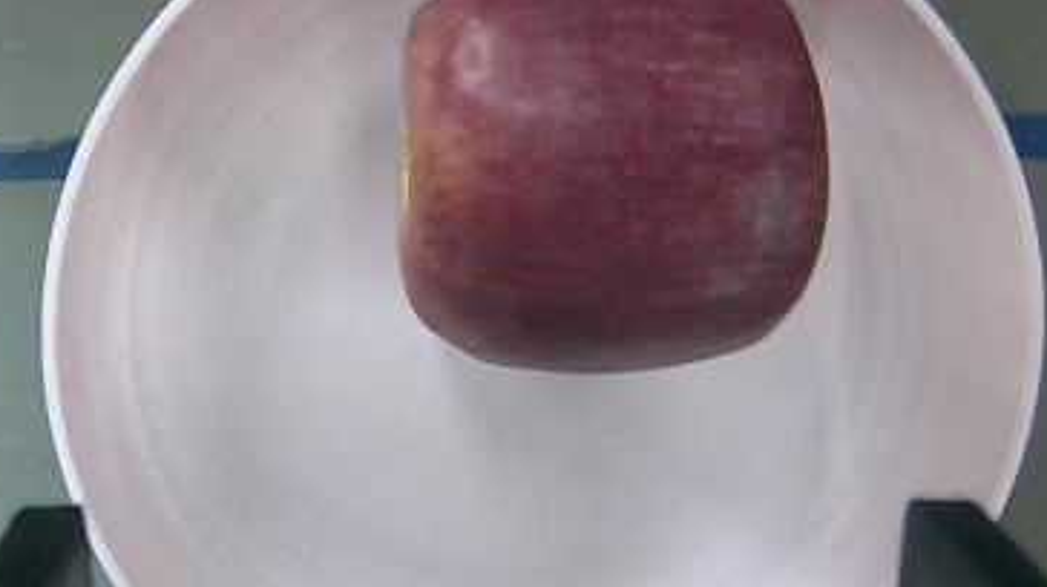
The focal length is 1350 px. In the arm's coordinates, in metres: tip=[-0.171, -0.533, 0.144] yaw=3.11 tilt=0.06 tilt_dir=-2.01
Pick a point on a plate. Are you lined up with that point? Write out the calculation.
Plate: pixel (476, 582)
Where the gripper would land: (447, 309)
Offset right in the picture ≈ 0.006 m
Offset up in the picture ≈ -0.059 m
Picture right, in the arm's axes = (cos(yaw), sin(yaw)) = (cos(3.11), sin(3.11)) = (-1.000, 0.032)
Picture up, in the arm's axes = (-sin(yaw), cos(yaw)) = (-0.032, -1.000)
Move = offset right × picture right + offset up × picture up = 0.006 × (-1.000, 0.032) + (-0.059) × (-0.032, -1.000) = (-0.004, 0.059) m
Goal = tip + move = (-0.171, -0.533) + (-0.004, 0.059) = (-0.175, -0.474) m
Length of the move = √((-0.004)² + 0.059²) = 0.059 m
Lined up (within 0.02 m)? 0.059 ≥ 0.02, so no
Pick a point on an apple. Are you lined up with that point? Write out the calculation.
Apple: pixel (616, 171)
Where the gripper would land: (447, 309)
Offset right in the picture ≈ 0.022 m
Offset up in the picture ≈ 0.040 m
Picture right, in the arm's axes = (cos(yaw), sin(yaw)) = (cos(3.11), sin(3.11)) = (-1.000, 0.032)
Picture up, in the arm's axes = (-sin(yaw), cos(yaw)) = (-0.032, -1.000)
Move = offset right × picture right + offset up × picture up = 0.022 × (-1.000, 0.032) + 0.040 × (-0.032, -1.000) = (-0.023, -0.039) m
Goal = tip + move = (-0.171, -0.533) + (-0.023, -0.039) = (-0.194, -0.572) m
Length of the move = √((-0.023)² + (-0.039)²) = 0.045 m
Lined up (within 0.02 m)? 0.045 ≥ 0.02, so no
